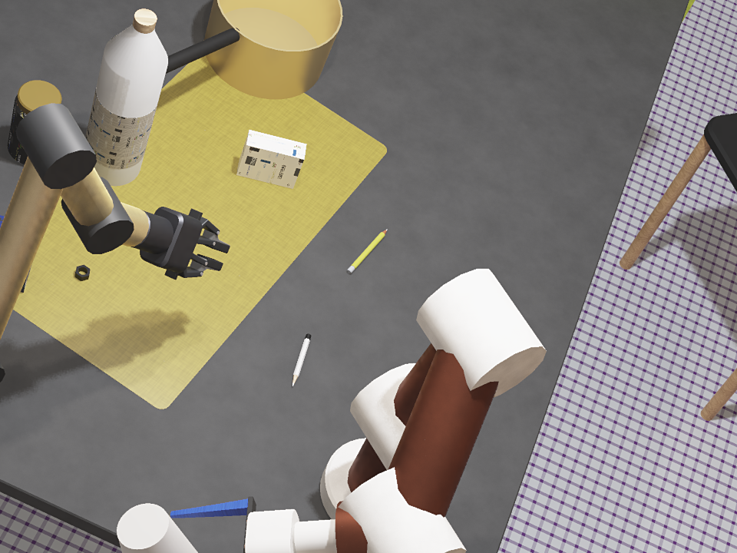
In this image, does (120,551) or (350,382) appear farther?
(120,551)

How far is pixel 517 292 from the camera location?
2577 millimetres

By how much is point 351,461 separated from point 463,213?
20.63 inches

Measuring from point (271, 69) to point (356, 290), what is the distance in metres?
0.378

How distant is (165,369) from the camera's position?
233.0 cm

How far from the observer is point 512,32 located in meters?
2.905

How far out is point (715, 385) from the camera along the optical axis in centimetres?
351.4

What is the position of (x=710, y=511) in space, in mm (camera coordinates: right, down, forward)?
(667, 457, 3327)

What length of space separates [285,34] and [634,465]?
45.82 inches

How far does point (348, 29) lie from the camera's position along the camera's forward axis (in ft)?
9.196

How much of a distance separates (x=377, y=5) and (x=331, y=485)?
0.945 meters

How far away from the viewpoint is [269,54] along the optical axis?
8.467 ft

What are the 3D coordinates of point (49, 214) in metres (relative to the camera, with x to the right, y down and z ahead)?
(-0.359, -0.070, 1.922)

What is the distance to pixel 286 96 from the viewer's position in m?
2.672

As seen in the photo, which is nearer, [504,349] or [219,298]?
[504,349]

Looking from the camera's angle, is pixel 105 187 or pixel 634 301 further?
pixel 634 301

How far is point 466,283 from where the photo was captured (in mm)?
1997
